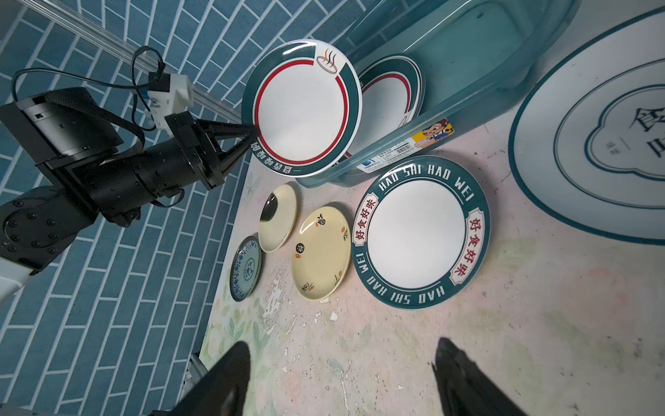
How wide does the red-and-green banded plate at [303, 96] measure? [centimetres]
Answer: My estimate is 16.4cm.
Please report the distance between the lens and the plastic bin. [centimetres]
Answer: About 32.1cm from the camera.
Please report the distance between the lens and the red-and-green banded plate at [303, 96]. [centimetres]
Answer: Maybe 34.5cm.
